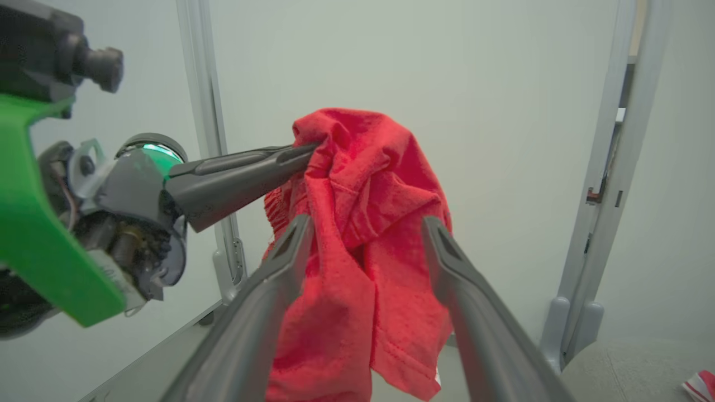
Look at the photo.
the point at (599, 322) z-depth (millimetres) ... 592
Euclidean distance the point at (590, 119) to the point at (237, 261) (millimetres) ... 1046
viewer distance to the point at (590, 119) (millimetres) ... 516
the point at (481, 207) distance from lens (millimetres) ... 633
larger camera distance the point at (237, 261) or the point at (410, 360) ... point at (237, 261)
line length the point at (539, 23) to the point at (183, 43) (millimetres) ... 805
